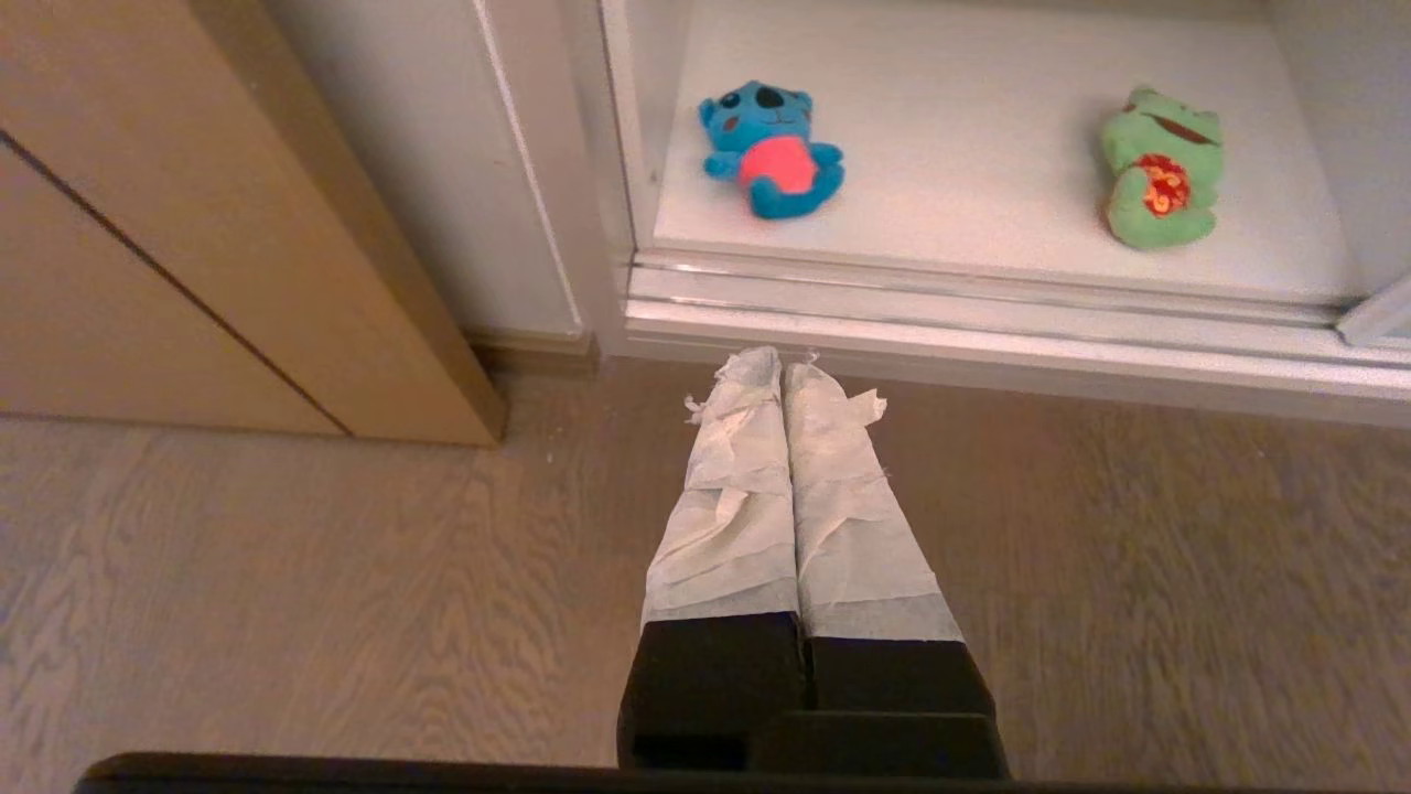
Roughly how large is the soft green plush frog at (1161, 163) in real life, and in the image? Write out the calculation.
Real size: about 17.0 cm
Opposite edges: (1161, 95), (1161, 246)
Size in the image = 246 - 95 = 151 px
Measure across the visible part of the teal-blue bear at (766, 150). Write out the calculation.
Real size: about 16.4 cm
Opposite edges: (732, 90), (804, 214)
Size in the image = sqrt((804 - 732)^2 + (214 - 90)^2) = 143 px
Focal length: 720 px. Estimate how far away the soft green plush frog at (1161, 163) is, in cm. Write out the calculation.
Depth = focal length * real size / size in the image = 720 * 17.0 / 151 = 81.1 cm
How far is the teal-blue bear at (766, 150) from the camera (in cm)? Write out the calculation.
Depth = focal length * real size / size in the image = 720 * 16.4 / 143 = 82.6 cm
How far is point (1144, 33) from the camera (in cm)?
94.2
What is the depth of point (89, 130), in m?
0.379
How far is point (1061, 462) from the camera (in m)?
0.778
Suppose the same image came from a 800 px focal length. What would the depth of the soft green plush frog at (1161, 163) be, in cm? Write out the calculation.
Depth = focal length * real size / size in the image = 800 * 17.0 / 151 = 90.1 cm
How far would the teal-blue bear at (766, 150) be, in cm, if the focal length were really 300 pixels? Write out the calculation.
Depth = focal length * real size / size in the image = 300 * 16.4 / 143 = 34.4 cm
